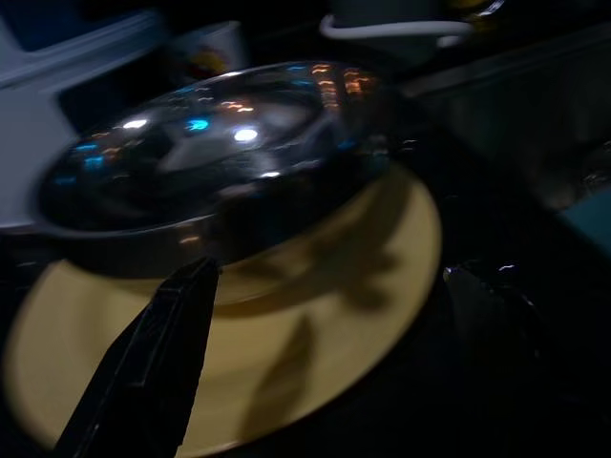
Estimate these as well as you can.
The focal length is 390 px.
Could you work out the distance between the bowl seen at (210,162) and pixel (329,341)?
Answer: 5.2 inches
Can you tell how far the bowl seen at (210,162) is from the camera?
Answer: 9.1 inches
What is the true 3D distance from pixel (392,292) to pixel (19,353)?
Answer: 6.7 inches
Say the depth of pixel (19,353).
Answer: 6.9 inches
What's the depth to pixel (558,50)?
Answer: 17.3 inches
Which of these is closer to the viewer: pixel (352,278) or pixel (329,341)?
Answer: Pixel (329,341)
